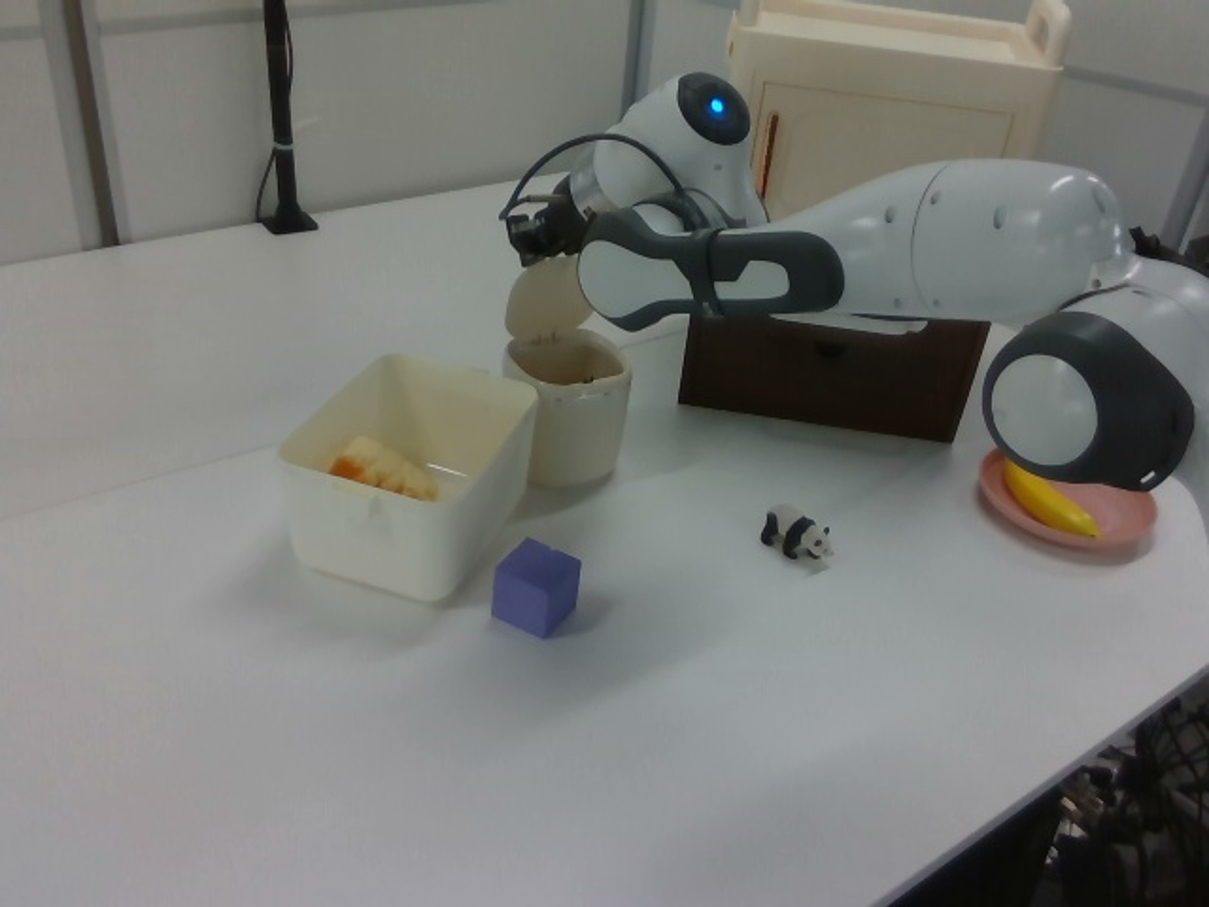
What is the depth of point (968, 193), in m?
0.746
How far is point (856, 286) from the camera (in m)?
0.806
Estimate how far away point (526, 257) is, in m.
1.226
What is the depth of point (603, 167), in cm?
101.6
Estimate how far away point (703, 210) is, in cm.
95.3
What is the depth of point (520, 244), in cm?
115.8
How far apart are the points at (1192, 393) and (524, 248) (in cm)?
68.8
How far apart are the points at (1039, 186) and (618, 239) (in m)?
0.327
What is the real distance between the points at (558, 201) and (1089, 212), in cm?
52.9
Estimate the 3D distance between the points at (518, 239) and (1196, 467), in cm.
67.5
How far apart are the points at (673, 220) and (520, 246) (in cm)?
26.9
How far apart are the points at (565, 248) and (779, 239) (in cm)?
40.8
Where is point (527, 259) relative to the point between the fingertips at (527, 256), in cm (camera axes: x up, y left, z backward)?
-0.7, -0.1, 1.6
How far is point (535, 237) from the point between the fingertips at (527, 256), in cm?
5.3
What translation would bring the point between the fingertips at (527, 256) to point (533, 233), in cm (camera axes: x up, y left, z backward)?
1.5, -0.9, 5.0
